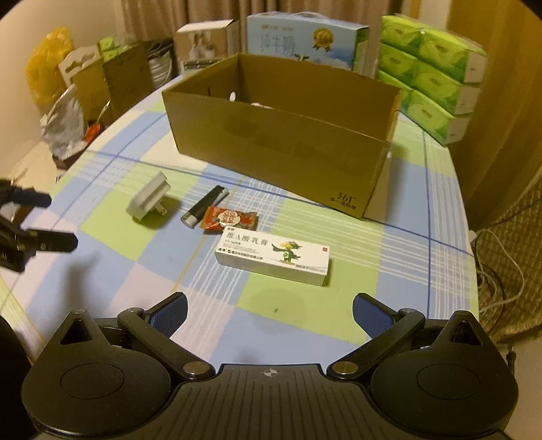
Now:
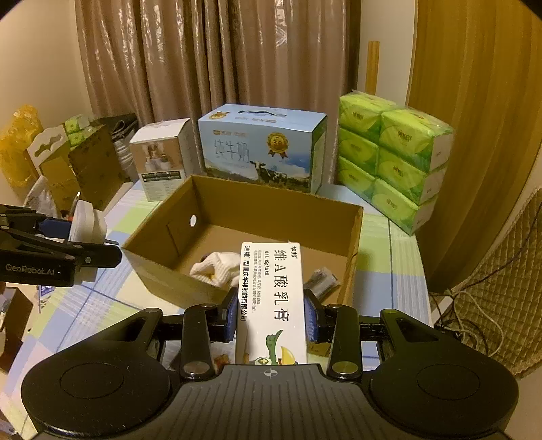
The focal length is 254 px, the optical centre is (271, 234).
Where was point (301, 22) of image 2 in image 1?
out of view
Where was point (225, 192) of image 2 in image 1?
[269, 68]
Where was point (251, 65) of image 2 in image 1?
out of view
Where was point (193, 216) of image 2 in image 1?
[233, 92]
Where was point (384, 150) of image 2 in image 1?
[422, 62]
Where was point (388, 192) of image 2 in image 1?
[424, 102]
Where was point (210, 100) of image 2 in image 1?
hidden
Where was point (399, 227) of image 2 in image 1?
[433, 137]
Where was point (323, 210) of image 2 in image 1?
[364, 88]
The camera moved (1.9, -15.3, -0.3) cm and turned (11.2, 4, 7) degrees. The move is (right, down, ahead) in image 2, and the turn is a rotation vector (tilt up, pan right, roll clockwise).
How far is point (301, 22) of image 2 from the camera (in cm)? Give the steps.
Same point in image 1: out of view, so can't triangulate
Depth: about 95.0 cm
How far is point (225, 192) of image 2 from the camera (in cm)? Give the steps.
Same point in image 1: (269, 68)
Lens distortion: too large to triangulate
Depth: about 48.2 cm
